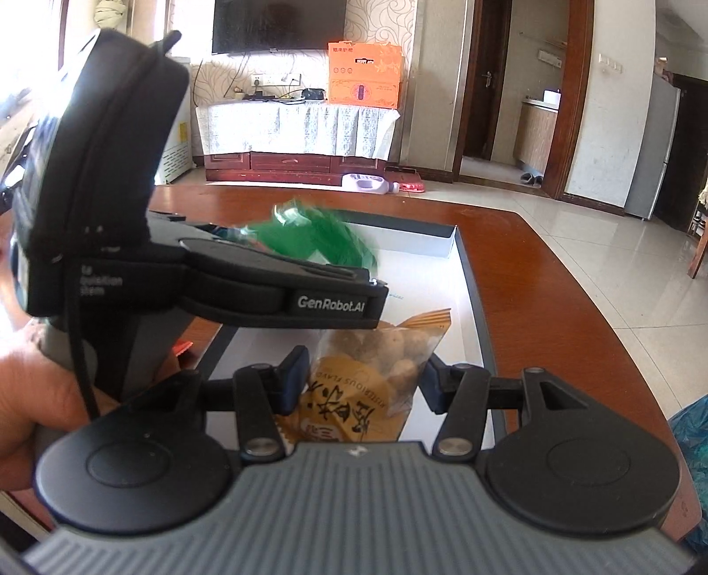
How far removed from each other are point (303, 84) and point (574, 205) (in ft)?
7.758

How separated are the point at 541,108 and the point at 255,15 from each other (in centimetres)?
262.8

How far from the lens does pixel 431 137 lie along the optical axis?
216.4cm

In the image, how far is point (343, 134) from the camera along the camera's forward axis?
181.3cm

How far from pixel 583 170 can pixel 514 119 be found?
116.1 cm

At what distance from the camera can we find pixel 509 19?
7.700 ft

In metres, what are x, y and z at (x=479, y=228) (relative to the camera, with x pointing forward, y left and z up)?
(0.487, -0.183, 0.072)

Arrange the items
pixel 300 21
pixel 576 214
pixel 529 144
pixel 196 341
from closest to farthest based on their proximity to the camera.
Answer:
pixel 196 341 < pixel 300 21 < pixel 576 214 < pixel 529 144

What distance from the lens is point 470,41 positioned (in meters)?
1.741

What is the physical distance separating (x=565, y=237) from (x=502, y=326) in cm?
177.4

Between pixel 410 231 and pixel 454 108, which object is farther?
pixel 454 108

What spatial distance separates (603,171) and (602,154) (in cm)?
16.0

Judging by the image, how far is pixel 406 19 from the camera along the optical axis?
172.2 cm

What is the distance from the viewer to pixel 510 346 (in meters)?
0.283

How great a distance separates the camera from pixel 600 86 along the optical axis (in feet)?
5.833

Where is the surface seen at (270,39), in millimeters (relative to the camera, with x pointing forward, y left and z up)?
(1759, 618, 1608)

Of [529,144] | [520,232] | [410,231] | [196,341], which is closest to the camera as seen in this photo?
[196,341]

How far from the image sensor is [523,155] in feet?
9.751

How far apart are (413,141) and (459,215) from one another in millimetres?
1878

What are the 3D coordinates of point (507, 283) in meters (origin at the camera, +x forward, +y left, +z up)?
(0.371, -0.177, -0.010)

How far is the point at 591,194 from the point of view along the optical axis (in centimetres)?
229.4

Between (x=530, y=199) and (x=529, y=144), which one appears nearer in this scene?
(x=530, y=199)

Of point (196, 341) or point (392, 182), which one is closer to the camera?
point (196, 341)
